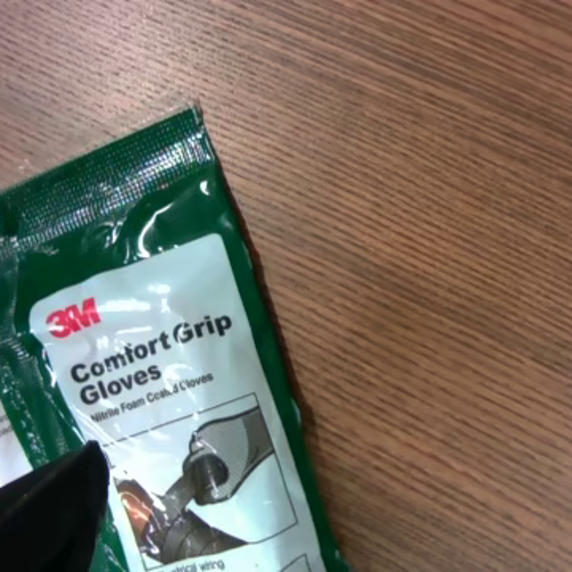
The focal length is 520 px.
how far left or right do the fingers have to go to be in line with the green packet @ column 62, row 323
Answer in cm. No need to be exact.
Left: 9 centimetres

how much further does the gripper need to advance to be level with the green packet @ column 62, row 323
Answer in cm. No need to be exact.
6 centimetres

